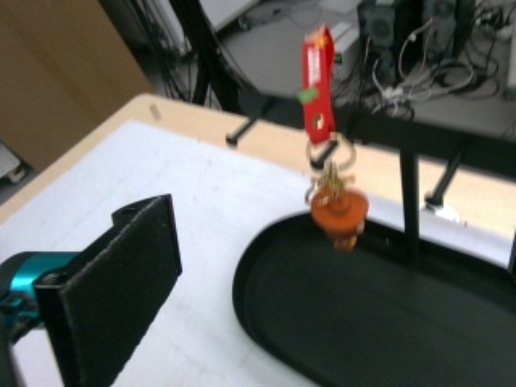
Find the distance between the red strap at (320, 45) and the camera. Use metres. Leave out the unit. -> 0.227
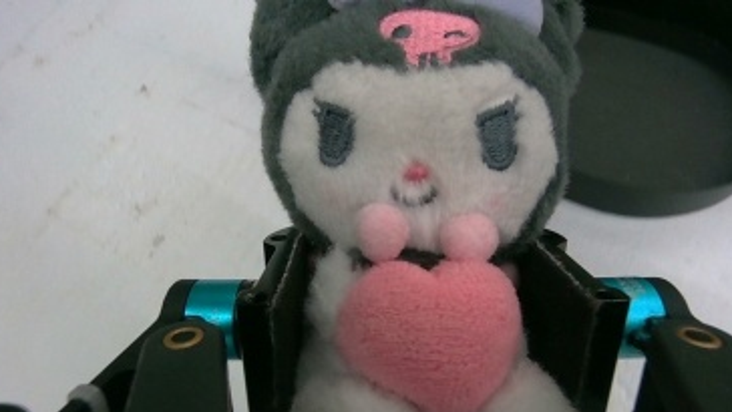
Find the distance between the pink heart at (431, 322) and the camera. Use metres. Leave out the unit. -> 0.068
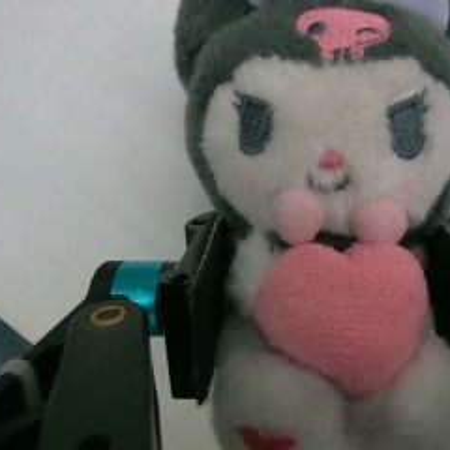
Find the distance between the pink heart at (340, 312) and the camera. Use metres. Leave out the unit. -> 0.068
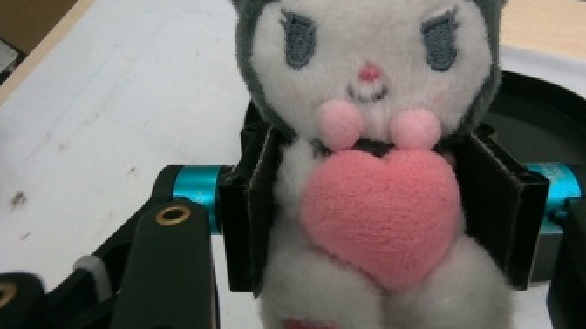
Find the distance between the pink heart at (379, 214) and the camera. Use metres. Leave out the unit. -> 0.068
